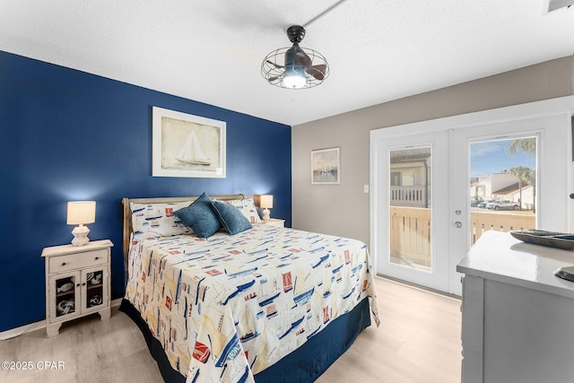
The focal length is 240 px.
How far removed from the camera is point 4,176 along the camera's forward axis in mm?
2125

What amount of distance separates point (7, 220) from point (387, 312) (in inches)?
143

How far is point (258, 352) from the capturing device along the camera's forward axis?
1.35 m

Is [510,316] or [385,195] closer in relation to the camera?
[510,316]

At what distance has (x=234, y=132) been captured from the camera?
3.82m

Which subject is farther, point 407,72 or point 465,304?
point 407,72

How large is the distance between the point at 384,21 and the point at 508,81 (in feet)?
5.58

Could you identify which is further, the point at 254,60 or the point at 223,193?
the point at 223,193

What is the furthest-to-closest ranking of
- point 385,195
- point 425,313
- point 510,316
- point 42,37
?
point 385,195 > point 425,313 > point 42,37 > point 510,316

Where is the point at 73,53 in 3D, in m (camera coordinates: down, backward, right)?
(-1.22, -2.17, -1.89)

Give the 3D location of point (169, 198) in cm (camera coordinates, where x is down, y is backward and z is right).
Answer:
(9, -307, -147)

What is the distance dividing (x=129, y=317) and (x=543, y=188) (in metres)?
4.20

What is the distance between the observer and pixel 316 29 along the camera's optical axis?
1.84 meters

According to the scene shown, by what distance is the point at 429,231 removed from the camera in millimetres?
3074

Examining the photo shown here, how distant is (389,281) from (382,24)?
2963 millimetres

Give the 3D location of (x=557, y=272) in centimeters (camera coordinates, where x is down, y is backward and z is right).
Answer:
(27, -81, 90)

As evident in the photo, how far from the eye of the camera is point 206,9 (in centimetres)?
166

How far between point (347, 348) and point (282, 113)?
329 cm

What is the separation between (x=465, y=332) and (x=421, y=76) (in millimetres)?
2558

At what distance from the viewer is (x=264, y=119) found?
14.0ft

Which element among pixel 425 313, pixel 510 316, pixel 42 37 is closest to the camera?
pixel 510 316

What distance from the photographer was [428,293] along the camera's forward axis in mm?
2938

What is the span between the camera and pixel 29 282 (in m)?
2.25
